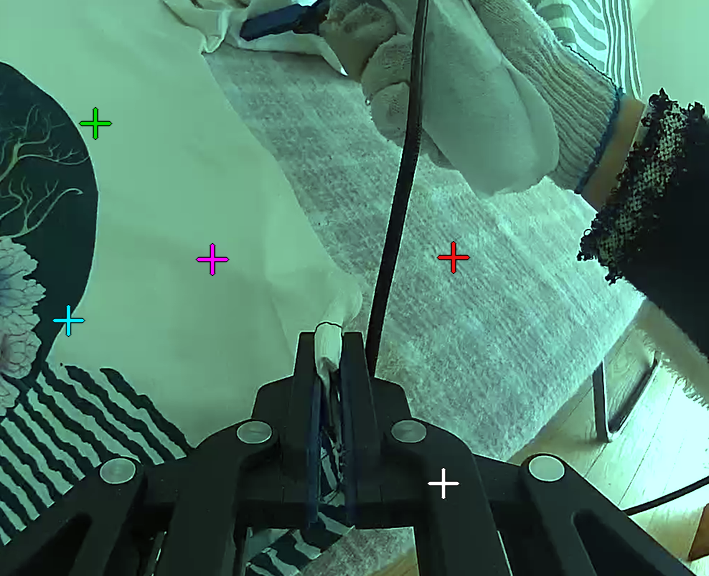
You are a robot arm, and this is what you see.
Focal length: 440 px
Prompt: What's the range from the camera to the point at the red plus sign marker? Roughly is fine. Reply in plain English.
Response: Looks like 243 mm.

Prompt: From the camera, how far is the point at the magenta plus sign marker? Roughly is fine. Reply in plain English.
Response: 174 mm or so.

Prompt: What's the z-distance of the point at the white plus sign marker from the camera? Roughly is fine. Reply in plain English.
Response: The depth is 70 mm.

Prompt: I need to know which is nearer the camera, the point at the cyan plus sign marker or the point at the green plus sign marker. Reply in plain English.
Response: The point at the cyan plus sign marker sits closer.

